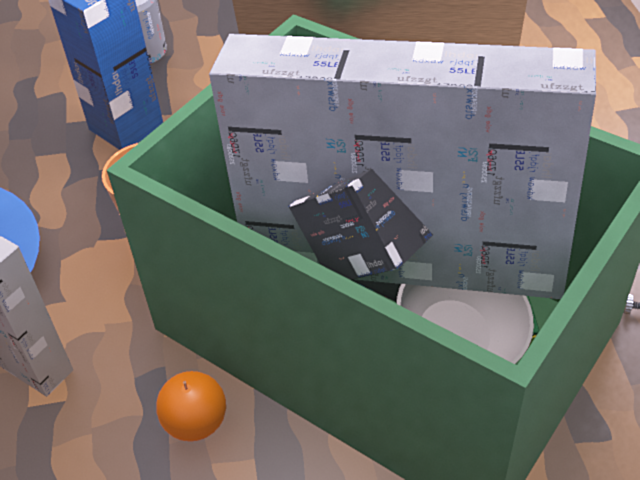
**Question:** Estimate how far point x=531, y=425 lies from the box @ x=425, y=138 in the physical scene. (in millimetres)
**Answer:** As the crow flies, the box @ x=425, y=138 to point x=531, y=425 is 230 mm.

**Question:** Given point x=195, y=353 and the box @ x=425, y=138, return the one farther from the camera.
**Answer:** Given point x=195, y=353 and the box @ x=425, y=138, the farther one from the lens is point x=195, y=353.

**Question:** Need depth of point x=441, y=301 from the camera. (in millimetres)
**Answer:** From the lens, point x=441, y=301 is about 787 mm away.

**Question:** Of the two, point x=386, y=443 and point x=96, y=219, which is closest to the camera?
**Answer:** Of point x=386, y=443 and point x=96, y=219, the one in front from the camera's view is point x=386, y=443.

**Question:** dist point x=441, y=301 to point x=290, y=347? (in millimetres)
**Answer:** Measured in 3D, the distance from point x=441, y=301 to point x=290, y=347 is 140 mm.

